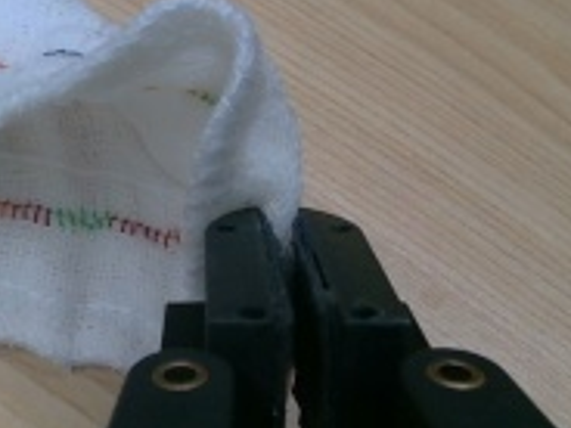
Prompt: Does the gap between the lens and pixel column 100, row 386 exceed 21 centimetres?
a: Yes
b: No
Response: b

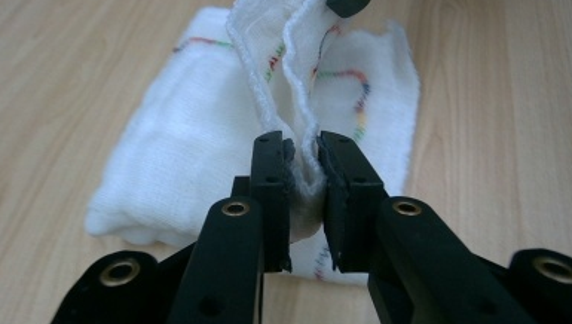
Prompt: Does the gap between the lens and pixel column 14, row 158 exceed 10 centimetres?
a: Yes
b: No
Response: a

